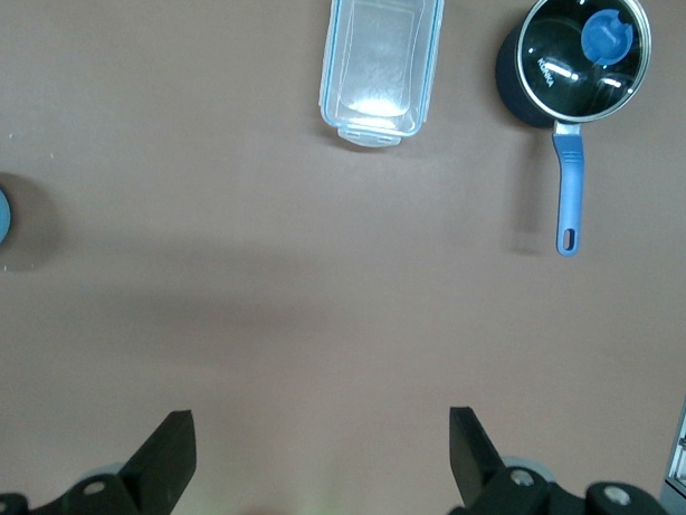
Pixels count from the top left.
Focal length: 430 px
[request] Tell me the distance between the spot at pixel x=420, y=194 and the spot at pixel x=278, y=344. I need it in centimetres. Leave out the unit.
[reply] 31.0
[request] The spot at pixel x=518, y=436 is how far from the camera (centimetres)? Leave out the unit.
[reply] 69.5
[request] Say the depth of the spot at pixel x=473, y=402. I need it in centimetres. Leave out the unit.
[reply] 68.4
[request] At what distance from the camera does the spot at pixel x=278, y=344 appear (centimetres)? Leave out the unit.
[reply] 66.0
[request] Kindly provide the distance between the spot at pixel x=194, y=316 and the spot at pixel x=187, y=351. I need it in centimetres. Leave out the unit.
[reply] 5.6
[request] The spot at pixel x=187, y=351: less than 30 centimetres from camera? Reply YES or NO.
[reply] NO
